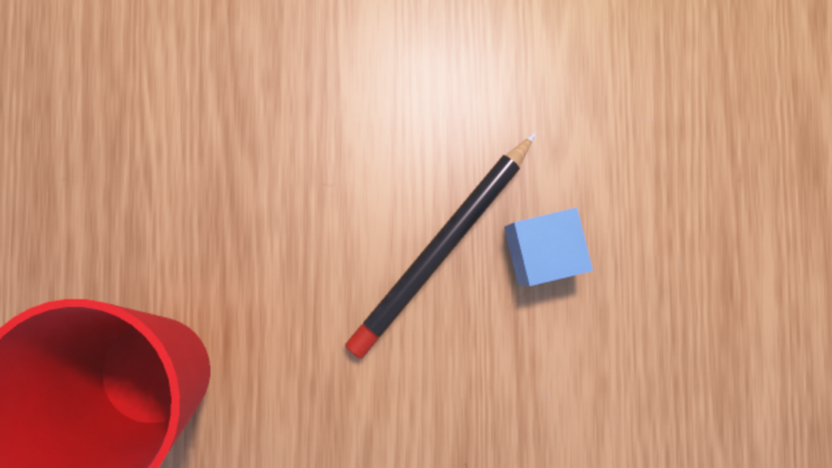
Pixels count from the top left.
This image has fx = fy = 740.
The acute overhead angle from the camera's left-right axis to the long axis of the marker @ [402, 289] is 50 degrees.
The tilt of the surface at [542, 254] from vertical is 90 degrees.
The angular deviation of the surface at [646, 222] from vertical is 90 degrees.
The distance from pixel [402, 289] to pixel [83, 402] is 15.5 centimeters.
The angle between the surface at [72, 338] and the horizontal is 83 degrees.
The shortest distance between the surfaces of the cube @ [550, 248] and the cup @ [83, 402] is 15.3 centimeters.
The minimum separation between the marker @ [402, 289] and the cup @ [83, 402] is 6.6 centimeters.
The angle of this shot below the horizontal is 86 degrees.
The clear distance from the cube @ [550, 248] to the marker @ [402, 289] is 1.3 centimeters.
